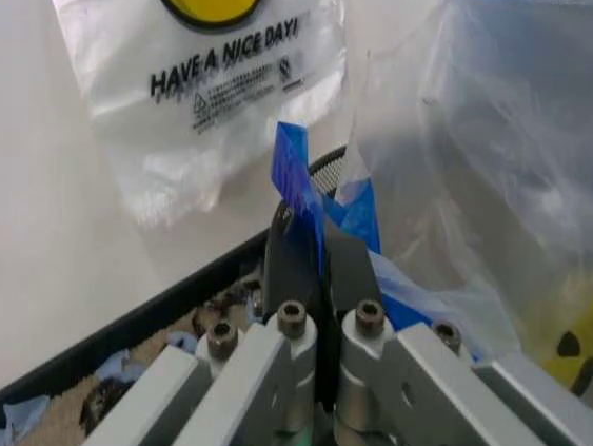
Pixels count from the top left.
Along the camera's viewing axis, pixel column 129, row 79 is 12.8 inches out.
In camera coordinates, pixel column 73, row 188 has a depth of 15.5 inches.
Measured in 3D, the distance from pixel column 55, row 49 to pixel column 269, row 39 is 9.1 inches.
